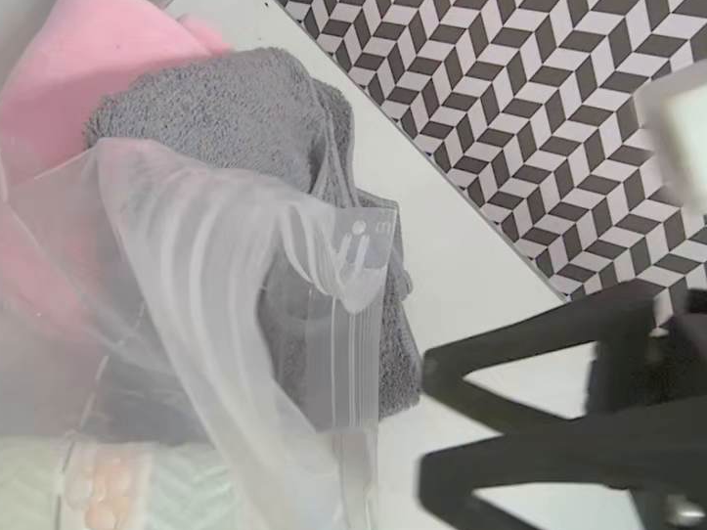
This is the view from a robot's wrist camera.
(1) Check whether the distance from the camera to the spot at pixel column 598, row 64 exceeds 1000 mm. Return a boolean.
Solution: false
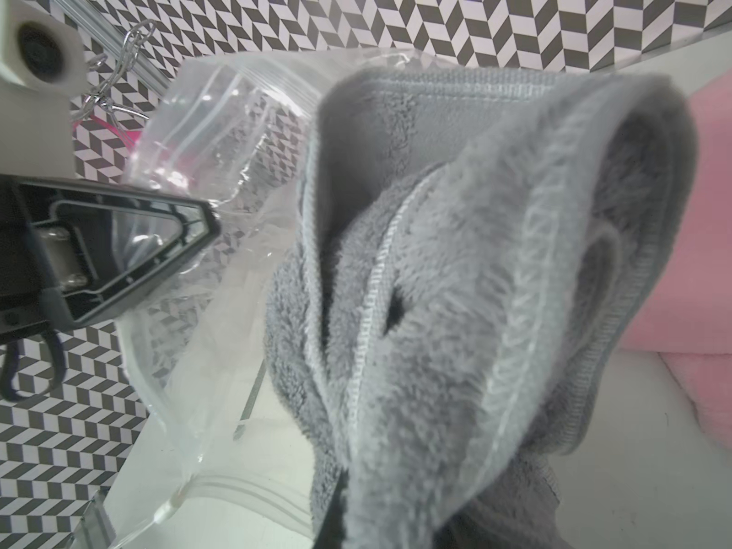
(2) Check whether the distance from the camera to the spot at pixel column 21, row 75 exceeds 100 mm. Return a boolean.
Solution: true
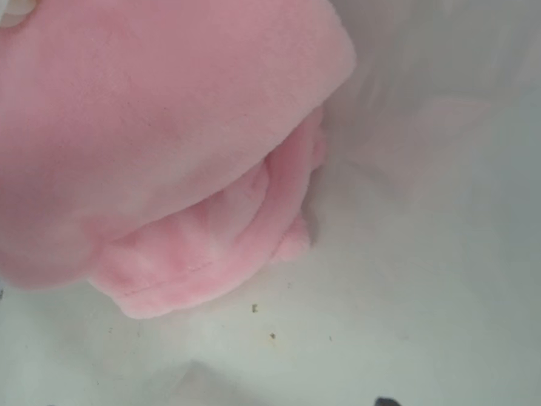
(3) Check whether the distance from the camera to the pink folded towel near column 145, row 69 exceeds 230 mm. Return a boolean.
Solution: false
